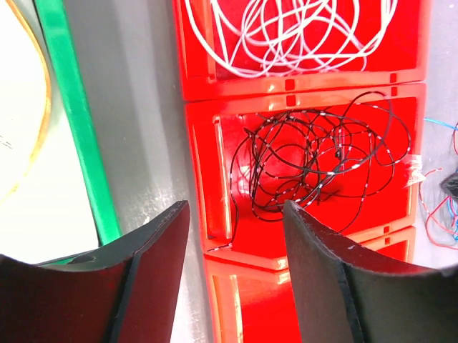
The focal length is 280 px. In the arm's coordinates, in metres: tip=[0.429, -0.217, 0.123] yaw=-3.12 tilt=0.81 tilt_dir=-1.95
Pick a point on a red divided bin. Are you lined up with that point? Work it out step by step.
Red divided bin: at (217, 121)
Spot straight below the gripper: (202, 186)
Gap right in the image ≈ 0.008 m
Gap up in the image ≈ 0.048 m
Image right, in the arm's axes = (cos(yaw), sin(yaw)) = (cos(-3.12), sin(-3.12)) = (-1.000, -0.022)
Image up, in the arm's axes = (-sin(yaw), cos(yaw)) = (0.022, -1.000)
Move = gap right * image right + gap up * image up = 0.008 * (-1.000, -0.022) + 0.048 * (0.022, -1.000) = (-0.007, -0.048) m
Target = tip + move = (0.429, -0.217) + (-0.007, -0.048) = (0.422, -0.265) m
Length of the move = sqrt((-0.007)^2 + (-0.048)^2) = 0.049 m
Lined up (within 0.02 m)? 0.049 >= 0.02, so no
